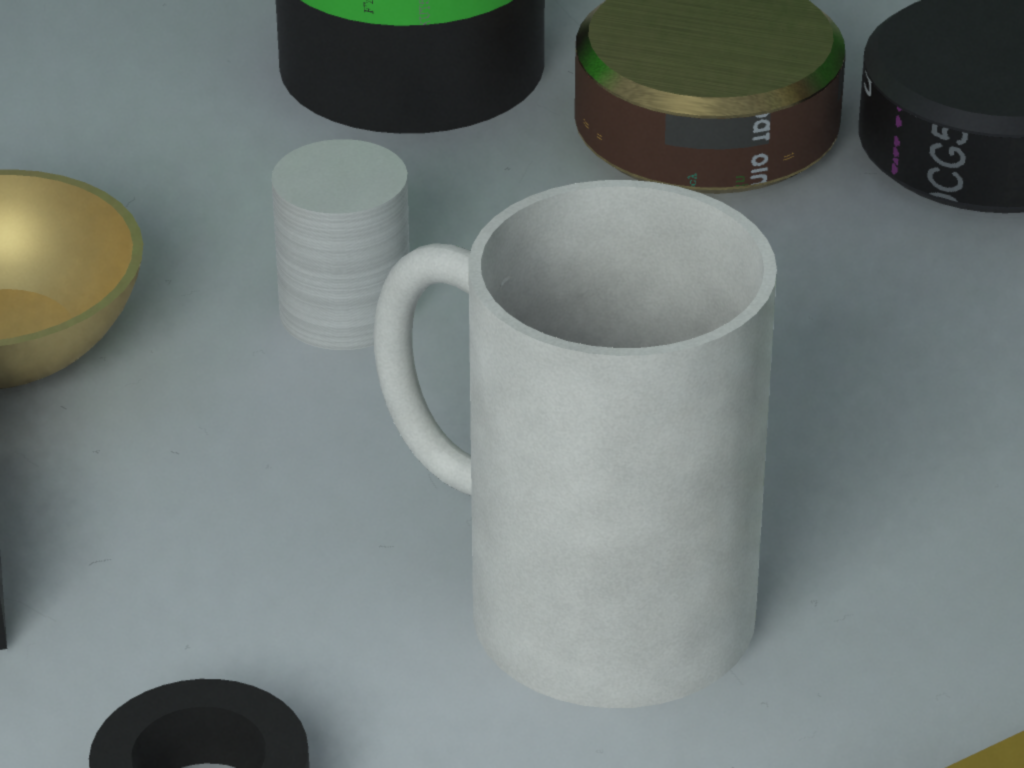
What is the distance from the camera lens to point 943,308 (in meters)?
0.906

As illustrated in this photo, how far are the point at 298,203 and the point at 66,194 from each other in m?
0.081

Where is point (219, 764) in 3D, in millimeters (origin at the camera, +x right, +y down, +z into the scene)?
(-72, 93, 753)

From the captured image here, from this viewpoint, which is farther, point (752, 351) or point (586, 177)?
point (586, 177)

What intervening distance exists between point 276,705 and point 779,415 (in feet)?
0.634

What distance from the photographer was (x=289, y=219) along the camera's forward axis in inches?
34.23

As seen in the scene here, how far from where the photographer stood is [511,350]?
716mm

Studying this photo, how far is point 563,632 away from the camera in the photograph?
2.484ft

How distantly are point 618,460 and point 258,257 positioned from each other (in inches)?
9.33

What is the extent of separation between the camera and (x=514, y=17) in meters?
0.976

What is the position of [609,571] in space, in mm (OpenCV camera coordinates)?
(24, 45, 742)

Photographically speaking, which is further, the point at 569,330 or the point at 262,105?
the point at 262,105

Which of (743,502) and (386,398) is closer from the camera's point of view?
(743,502)

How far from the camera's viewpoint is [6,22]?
1.040 m

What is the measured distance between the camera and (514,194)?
95.5cm

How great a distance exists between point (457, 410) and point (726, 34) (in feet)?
0.569

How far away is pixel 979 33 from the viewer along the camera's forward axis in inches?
37.96

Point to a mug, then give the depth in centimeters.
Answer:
(603,435), 71.7 centimeters
